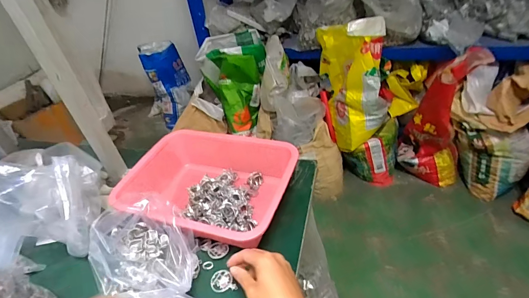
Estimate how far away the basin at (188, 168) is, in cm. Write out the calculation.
Endpoints: (128, 170), (276, 209)
Physical size: about 29.1 cm
Size in the image = sqrt((276 - 128)^2 + (209 - 170)^2) = 153 px
Focal length: about 310 px
Depth = focal length * physical size / size in the image = 310 * 29.1 / 153 = 59.0 cm
